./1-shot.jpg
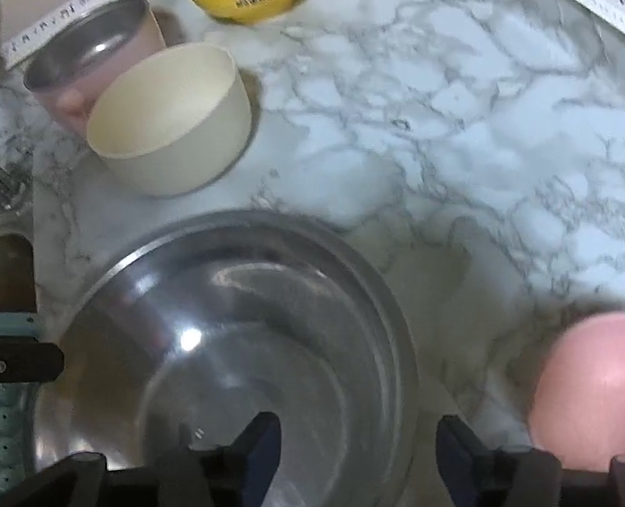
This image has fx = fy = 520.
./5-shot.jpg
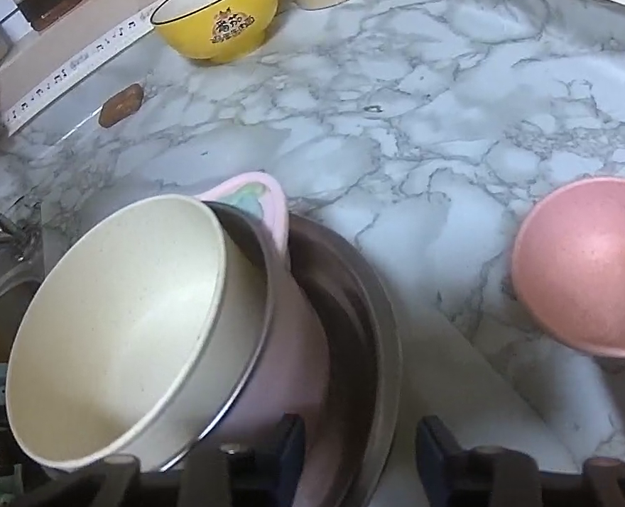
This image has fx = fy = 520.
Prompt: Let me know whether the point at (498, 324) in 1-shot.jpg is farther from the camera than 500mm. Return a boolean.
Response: False

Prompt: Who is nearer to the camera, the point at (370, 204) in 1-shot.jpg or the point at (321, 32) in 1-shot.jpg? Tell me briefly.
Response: That's the point at (370, 204) in 1-shot.jpg.

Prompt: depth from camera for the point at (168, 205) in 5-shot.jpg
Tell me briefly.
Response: It's about 183mm away.

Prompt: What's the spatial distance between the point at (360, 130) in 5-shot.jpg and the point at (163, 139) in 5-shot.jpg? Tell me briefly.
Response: It comes to 196mm.

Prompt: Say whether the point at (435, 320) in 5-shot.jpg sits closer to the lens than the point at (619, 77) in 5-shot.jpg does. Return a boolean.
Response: True

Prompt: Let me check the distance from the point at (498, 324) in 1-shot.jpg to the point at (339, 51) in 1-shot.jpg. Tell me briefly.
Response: approx 262mm

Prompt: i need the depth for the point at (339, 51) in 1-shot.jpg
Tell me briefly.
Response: Close to 405mm.

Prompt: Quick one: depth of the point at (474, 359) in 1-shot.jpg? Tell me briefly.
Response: It's about 242mm away.

